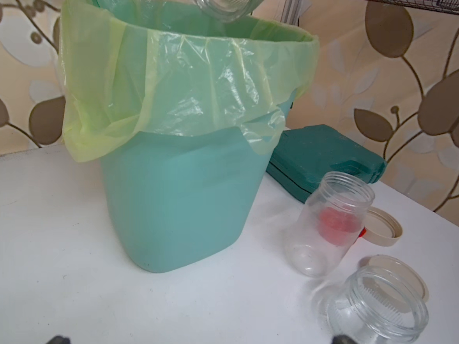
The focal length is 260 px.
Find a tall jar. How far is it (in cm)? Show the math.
Location: (328, 226)
Edge pixels: (299, 271), (357, 178)
Span in the image = sqrt((357 - 299)**2 + (271 - 178)**2) = 110 px
Physical span ~ 14.1 cm
Depth = focal length * physical span / span in the image = 260 * 14.1 / 110 = 33.3 cm
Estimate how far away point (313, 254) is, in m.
0.352
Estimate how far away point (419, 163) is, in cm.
60.9
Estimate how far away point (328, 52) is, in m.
0.708
